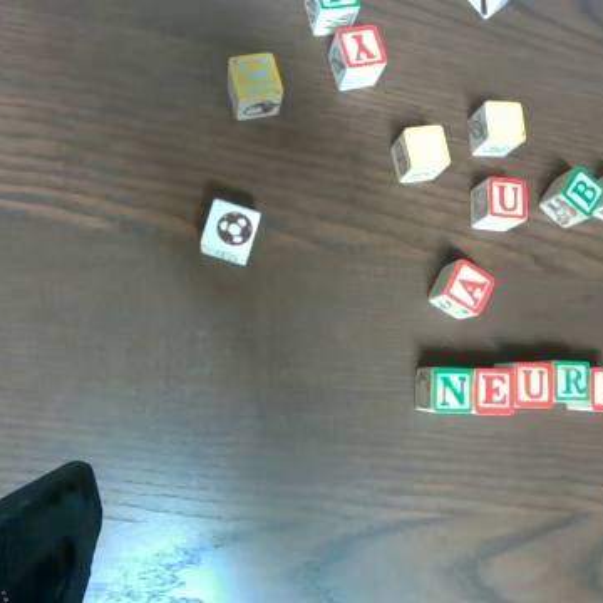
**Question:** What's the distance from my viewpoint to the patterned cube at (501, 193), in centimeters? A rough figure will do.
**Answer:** 39 cm

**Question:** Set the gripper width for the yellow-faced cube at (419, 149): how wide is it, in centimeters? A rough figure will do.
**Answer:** 4 cm

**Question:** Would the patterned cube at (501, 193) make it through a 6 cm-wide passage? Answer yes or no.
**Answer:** yes

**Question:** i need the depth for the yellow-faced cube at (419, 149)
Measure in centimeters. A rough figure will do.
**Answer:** 37 cm

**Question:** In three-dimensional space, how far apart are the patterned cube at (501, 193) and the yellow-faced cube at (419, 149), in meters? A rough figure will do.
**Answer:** 0.07 m

